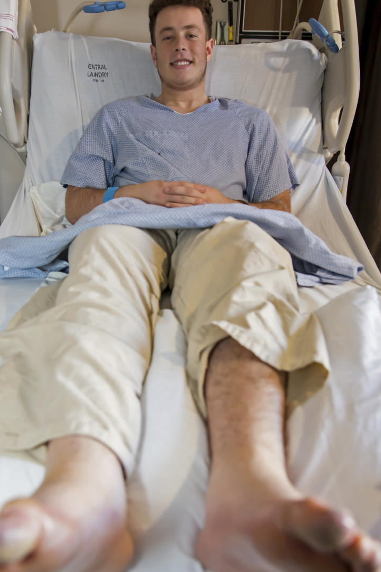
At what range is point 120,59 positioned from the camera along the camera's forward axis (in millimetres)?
1733

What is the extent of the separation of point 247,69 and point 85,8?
0.57 metres

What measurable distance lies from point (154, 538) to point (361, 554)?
10.0 inches

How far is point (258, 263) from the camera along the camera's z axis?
865mm

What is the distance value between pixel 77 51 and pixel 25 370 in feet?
4.32

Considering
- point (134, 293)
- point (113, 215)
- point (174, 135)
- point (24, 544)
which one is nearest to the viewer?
point (24, 544)

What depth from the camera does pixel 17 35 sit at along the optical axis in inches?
57.0

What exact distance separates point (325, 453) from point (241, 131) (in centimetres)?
112

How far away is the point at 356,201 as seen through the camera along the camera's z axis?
205 cm

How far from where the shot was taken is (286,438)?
2.22 ft

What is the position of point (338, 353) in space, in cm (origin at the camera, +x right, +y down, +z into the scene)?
(22, 10, 74)

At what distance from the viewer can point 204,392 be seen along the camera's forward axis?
2.39ft

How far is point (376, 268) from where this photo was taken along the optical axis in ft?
4.49

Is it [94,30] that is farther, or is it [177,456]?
[94,30]

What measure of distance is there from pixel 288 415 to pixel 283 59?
56.1 inches

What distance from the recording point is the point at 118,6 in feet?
5.45

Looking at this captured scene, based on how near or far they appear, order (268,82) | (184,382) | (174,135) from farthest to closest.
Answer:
(268,82)
(174,135)
(184,382)

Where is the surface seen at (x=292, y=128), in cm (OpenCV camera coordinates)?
(34, -53, 174)

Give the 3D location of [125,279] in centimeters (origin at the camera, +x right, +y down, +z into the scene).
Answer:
(-12, -1, 91)

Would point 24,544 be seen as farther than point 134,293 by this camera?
No

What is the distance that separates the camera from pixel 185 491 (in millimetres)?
603

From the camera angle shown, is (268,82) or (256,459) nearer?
(256,459)

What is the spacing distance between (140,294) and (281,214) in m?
0.44
